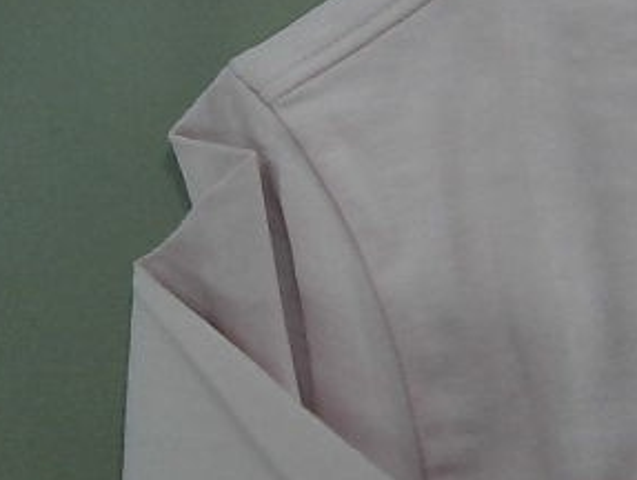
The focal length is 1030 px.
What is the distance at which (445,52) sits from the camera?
233 millimetres

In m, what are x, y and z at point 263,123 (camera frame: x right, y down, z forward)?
(-0.013, -0.027, 0.236)

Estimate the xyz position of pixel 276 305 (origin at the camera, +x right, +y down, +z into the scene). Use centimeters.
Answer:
(-0.9, 1.4, 22.7)

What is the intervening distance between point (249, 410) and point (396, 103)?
7.5 cm

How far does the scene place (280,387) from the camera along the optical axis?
0.21 metres

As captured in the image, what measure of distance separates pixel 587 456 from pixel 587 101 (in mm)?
76

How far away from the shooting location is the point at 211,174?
237mm

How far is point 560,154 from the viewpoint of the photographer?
0.22 metres

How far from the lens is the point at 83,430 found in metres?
0.23

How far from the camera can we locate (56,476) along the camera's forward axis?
233mm

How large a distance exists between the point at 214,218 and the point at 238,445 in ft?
0.17

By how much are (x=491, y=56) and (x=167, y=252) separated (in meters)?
0.09

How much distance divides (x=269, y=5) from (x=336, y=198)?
2.10 inches

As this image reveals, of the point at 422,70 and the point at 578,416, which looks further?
the point at 422,70

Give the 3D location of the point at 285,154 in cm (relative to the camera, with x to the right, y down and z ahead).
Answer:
(-0.7, -1.9, 23.2)

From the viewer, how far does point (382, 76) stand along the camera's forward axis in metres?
0.23

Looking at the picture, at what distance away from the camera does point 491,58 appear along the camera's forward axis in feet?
0.75

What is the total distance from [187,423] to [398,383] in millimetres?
44

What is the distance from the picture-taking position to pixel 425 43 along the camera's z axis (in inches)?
9.23
